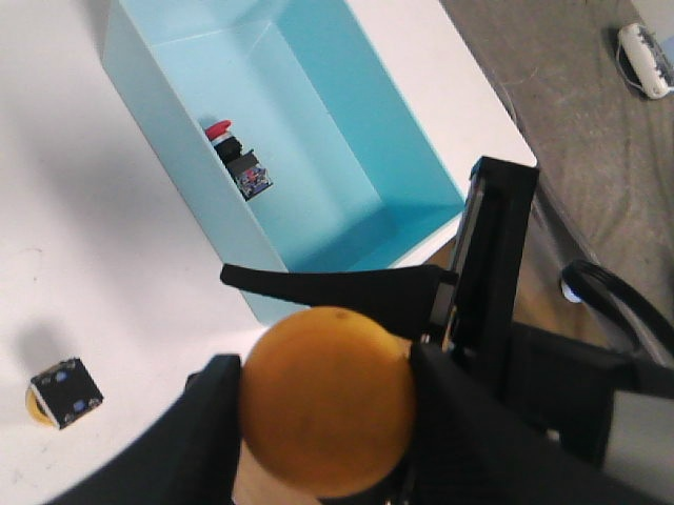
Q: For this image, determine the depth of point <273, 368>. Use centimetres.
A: 10.5 centimetres from the camera.
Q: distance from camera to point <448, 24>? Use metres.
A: Roughly 0.781 metres.
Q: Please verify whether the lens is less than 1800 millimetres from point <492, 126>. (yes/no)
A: yes
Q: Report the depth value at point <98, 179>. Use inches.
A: Its depth is about 17.5 inches.
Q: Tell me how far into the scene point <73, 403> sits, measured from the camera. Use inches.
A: Depth: 12.8 inches.
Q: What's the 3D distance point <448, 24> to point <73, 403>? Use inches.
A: About 27.5 inches.
